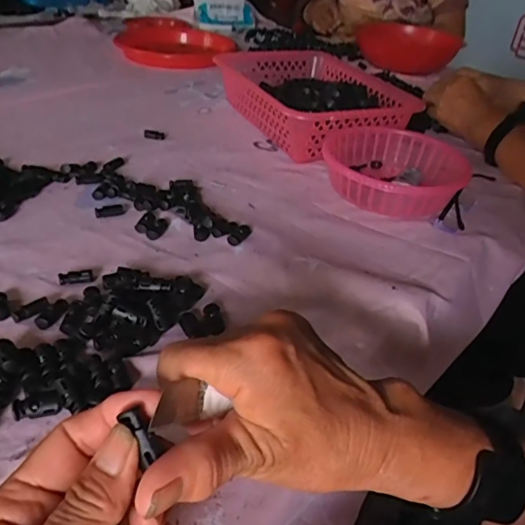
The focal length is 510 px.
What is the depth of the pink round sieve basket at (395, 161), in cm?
62.4
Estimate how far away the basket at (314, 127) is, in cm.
76.6
